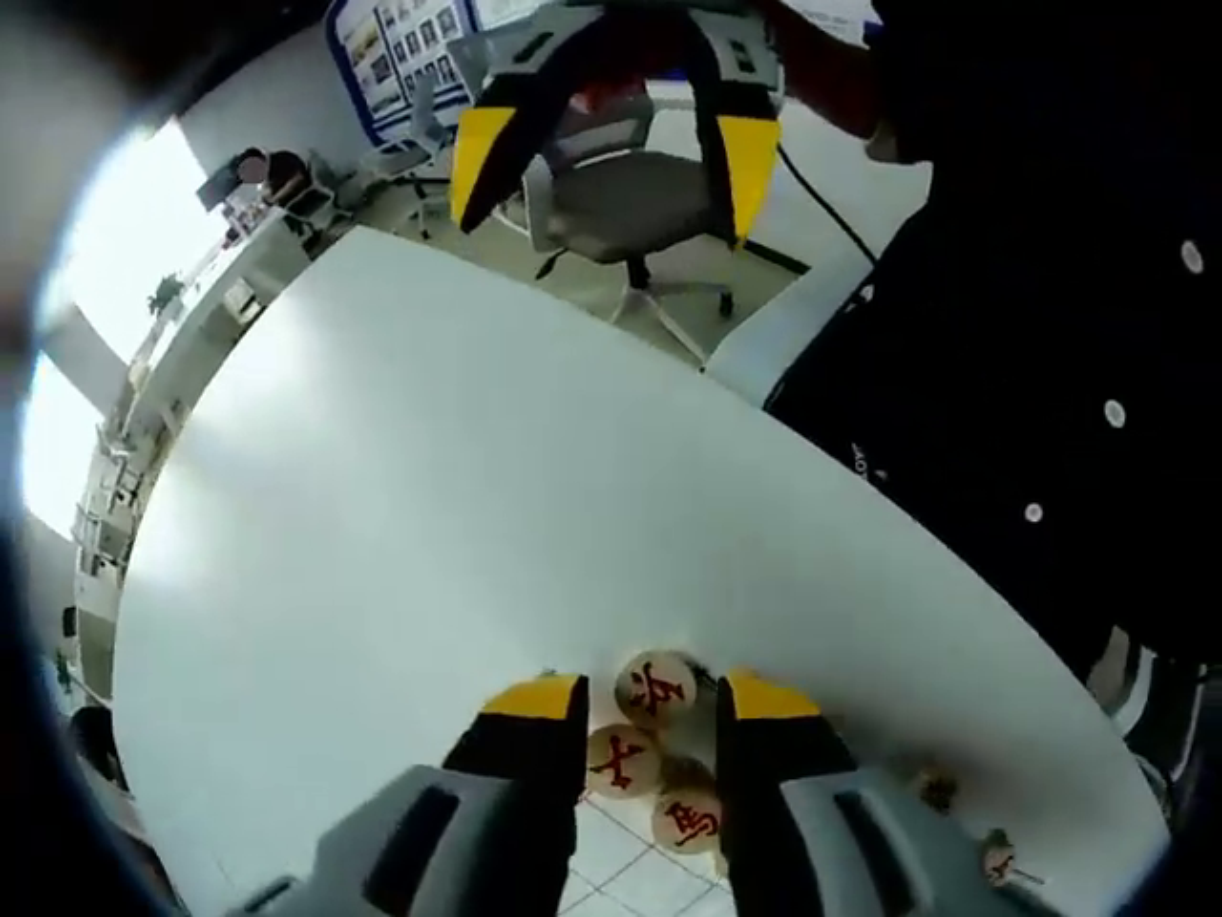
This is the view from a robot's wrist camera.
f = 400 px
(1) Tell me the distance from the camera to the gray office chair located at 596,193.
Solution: About 682 mm
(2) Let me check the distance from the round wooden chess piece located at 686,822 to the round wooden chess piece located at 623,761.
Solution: About 29 mm
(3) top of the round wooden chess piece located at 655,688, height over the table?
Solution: About 17 mm
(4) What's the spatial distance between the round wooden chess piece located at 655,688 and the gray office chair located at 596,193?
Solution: About 908 mm
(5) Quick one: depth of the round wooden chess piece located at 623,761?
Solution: About 98 mm
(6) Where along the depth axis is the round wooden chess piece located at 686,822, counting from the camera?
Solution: About 90 mm
